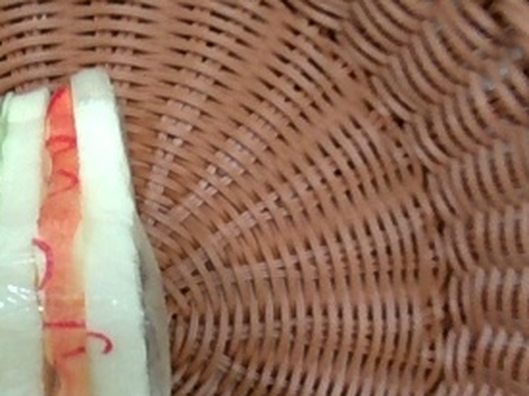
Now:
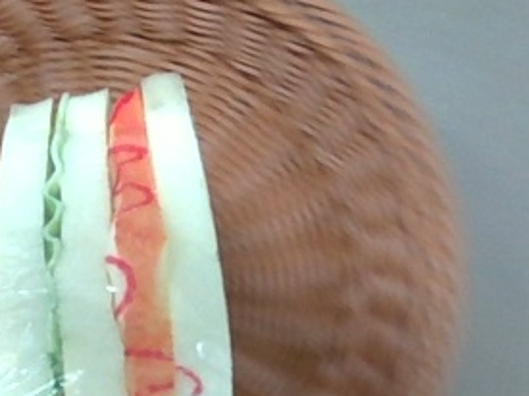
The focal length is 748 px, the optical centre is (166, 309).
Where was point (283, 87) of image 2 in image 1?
[374, 44]
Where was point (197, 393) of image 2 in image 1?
moved
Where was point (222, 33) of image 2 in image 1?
out of view
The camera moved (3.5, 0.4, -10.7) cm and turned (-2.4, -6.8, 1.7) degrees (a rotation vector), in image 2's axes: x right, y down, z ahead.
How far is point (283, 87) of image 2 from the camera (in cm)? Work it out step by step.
Same point in image 1: (374, 44)
Lens distortion: small
Without the rotation = (374, 44) rotated by (2.4, 6.8, -1.7) degrees = (469, -12)
Disparity in x = 469 − 283 = 186 px
Pixels from centre = 469 − 166 = 303 px
Depth = (focal length × move right − pixels from centre × move ahead) / disparity = (748 × 3.5 − 303 × (-10.7)) / 186 = (2618 − (-3242.1)) / 186 = 5860.1 / 186 = 31.5 cm
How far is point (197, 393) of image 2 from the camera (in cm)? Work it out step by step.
Same point in image 1: it moved, so can't triangulate
Depth by eye ≈ 14.5 cm
